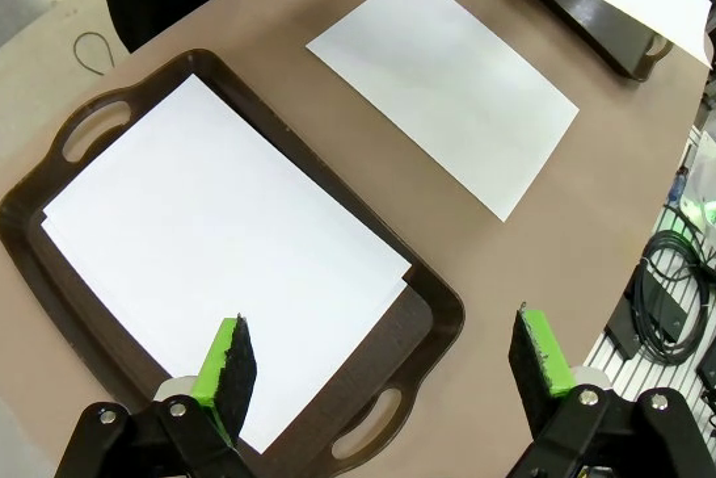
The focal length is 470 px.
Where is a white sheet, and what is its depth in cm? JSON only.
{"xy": [416, 54], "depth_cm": 55.3}
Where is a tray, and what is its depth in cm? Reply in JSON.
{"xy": [411, 338], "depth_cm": 43.0}
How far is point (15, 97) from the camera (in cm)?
127.1
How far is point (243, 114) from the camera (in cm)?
46.5
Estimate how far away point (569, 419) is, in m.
0.083
